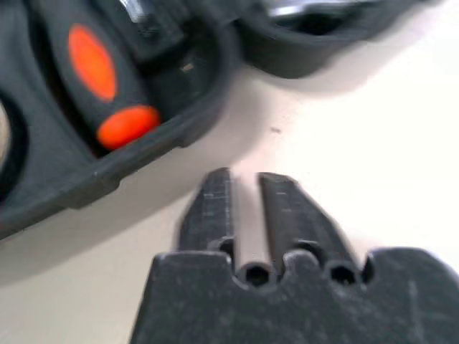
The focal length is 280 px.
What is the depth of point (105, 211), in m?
0.114
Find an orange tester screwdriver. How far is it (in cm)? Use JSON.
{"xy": [101, 78], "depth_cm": 10.7}
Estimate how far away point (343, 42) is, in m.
0.117
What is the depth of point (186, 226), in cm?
7.4
